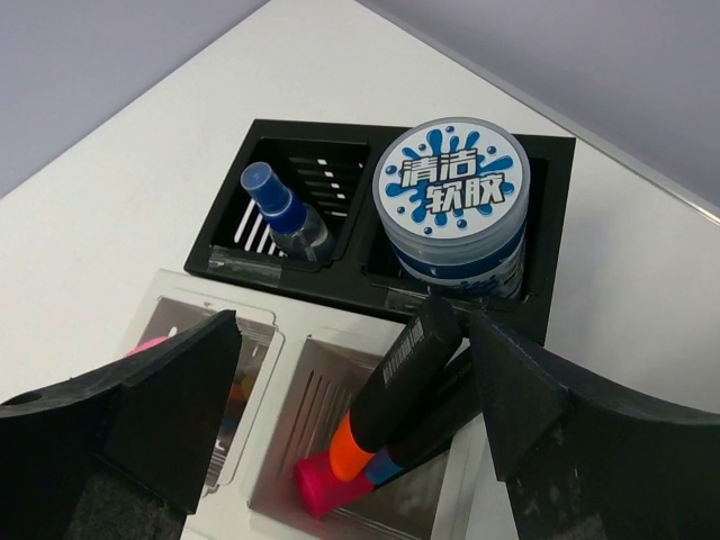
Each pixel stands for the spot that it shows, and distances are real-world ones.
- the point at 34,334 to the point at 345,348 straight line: 38 centimetres
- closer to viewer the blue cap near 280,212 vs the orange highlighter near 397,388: The orange highlighter
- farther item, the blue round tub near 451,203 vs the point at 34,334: The point at 34,334
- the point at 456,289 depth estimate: 20 centimetres
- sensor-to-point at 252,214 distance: 27 centimetres
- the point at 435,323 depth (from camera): 15 centimetres
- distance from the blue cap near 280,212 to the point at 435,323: 12 centimetres
